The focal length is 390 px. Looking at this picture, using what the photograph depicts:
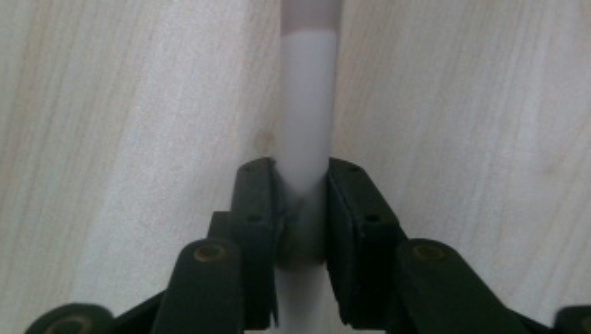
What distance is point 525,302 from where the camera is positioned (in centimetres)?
12.1

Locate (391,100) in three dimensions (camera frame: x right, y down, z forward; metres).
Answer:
(0.027, -0.019, 0.115)

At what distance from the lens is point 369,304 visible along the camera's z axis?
0.078 m

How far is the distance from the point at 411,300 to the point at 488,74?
0.082 m

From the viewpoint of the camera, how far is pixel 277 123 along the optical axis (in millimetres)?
111

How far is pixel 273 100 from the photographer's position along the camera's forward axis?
111mm

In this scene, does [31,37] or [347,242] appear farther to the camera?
[31,37]

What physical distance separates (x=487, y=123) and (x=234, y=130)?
0.073 m

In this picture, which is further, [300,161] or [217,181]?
[217,181]

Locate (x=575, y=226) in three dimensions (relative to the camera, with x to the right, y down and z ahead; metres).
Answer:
(0.082, 0.018, 0.123)

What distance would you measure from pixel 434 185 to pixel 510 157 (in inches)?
0.94

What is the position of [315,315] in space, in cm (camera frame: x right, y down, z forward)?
(0.5, 3.5, 9.4)

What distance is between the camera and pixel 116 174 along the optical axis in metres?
0.106

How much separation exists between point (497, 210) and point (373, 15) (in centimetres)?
6.7

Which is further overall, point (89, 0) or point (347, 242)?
point (89, 0)

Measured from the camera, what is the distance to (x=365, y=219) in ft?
0.248

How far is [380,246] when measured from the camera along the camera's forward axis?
75 mm

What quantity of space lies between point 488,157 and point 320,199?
58 millimetres

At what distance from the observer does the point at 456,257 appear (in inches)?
2.80

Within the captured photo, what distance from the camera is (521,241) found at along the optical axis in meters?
0.121

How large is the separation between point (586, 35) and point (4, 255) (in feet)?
0.591
